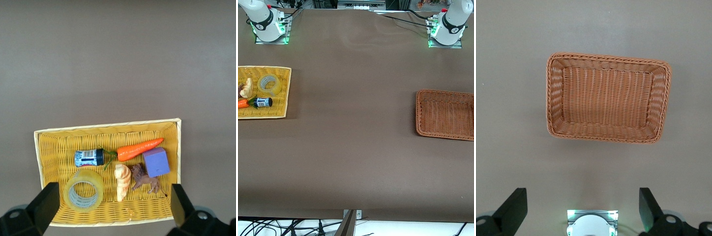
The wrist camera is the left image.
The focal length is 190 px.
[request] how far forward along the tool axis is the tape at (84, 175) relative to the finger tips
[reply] 35.5 centimeters
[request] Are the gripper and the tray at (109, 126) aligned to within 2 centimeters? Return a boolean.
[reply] false
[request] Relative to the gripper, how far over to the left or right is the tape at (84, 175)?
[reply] 11.2 centimeters left
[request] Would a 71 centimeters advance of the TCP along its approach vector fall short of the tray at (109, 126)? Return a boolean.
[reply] false
